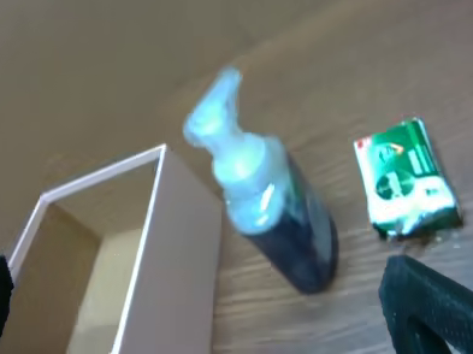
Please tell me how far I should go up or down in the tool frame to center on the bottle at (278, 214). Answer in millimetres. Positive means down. +82
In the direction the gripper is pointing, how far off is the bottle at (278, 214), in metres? 0.139
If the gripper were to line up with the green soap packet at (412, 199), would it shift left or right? right
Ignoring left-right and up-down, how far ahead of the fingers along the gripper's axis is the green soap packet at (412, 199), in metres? 0.163
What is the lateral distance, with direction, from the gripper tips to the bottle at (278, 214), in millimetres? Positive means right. +57
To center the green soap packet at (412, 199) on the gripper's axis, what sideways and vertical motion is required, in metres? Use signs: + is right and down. [+0.158, +0.086]
